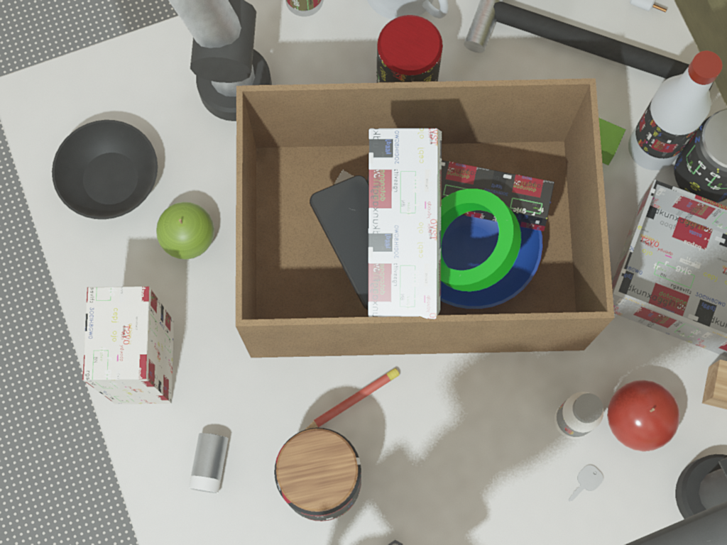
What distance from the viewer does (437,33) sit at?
4.392ft

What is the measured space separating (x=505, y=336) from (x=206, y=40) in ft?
1.465

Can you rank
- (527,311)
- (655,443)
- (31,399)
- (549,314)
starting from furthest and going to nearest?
1. (31,399)
2. (527,311)
3. (655,443)
4. (549,314)

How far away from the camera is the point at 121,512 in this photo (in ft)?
7.084

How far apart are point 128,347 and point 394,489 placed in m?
0.340

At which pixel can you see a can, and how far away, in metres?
(409, 51), 1.333 metres

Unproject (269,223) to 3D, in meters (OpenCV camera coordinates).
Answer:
(-0.110, -0.057, 1.393)

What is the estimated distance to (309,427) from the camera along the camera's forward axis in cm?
132.7

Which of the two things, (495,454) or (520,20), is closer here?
(495,454)

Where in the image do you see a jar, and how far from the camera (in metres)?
(318, 474), 1.188 metres

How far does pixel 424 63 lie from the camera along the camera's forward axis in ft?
4.360

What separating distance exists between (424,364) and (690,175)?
0.372 metres

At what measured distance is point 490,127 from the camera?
1371 mm

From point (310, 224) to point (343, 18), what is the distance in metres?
0.268

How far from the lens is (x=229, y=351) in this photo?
1357 mm

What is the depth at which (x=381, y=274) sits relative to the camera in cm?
119.5

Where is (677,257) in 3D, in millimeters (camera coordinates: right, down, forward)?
(365, -17, 1382)

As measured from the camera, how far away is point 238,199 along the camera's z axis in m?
1.225

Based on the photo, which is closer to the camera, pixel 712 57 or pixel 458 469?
pixel 712 57
